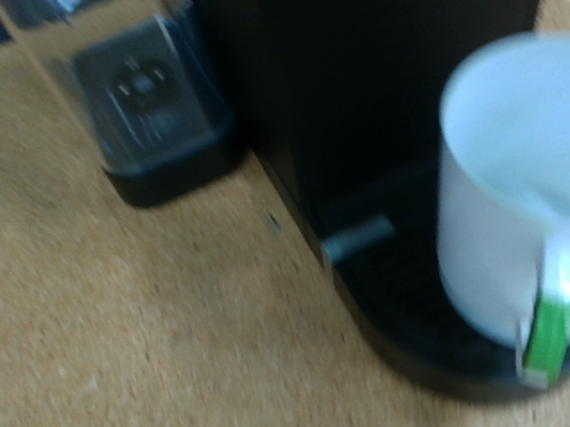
Q: distance the surface at (x=58, y=356) and the surface at (x=226, y=18)
(1) 17.3cm (2) 8.0cm
A: 1
Q: How far back from the lens is the surface at (x=22, y=117)?
(1) 36.6cm (2) 73.0cm
A: 1
Q: Seen from the camera, which is farther off, the surface at (x=194, y=214) or the surface at (x=409, y=110)?
(1) the surface at (x=409, y=110) (2) the surface at (x=194, y=214)
A: 2
Q: Which is further off, the surface at (x=58, y=356) or the surface at (x=438, y=352)?
(1) the surface at (x=438, y=352) (2) the surface at (x=58, y=356)
A: 2
Q: Can you measure the surface at (x=194, y=214) to the surface at (x=22, y=117)?
(1) 15.3cm (2) 29.5cm (3) 57.0cm
A: 1
Q: How much is the distance from the surface at (x=343, y=106) to the surface at (x=409, y=110)?
(1) 2.1cm (2) 5.8cm (3) 3.5cm (4) 9.5cm
A: 3
Q: What is the depth value of the surface at (x=226, y=18)?
(1) 21.8cm (2) 47.9cm (3) 4.5cm (4) 9.9cm
A: 1
